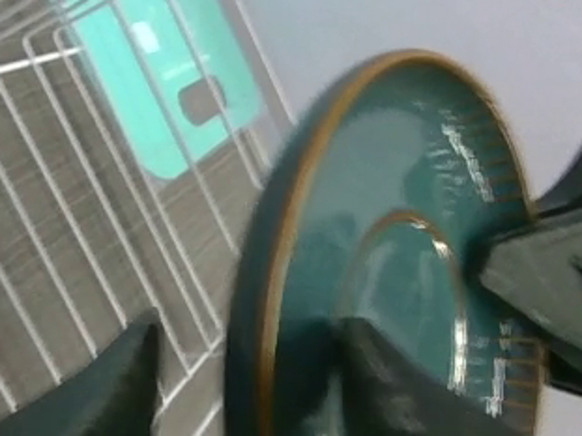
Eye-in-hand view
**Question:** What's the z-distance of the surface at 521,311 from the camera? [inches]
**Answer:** 8.0 in

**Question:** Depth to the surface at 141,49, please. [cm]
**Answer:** 51.8 cm

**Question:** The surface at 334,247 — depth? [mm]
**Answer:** 151 mm

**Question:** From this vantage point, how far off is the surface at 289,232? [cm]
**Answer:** 11.9 cm

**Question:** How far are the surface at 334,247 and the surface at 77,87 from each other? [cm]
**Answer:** 33.3 cm

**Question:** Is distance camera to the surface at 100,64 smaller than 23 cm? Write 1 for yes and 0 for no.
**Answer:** 0

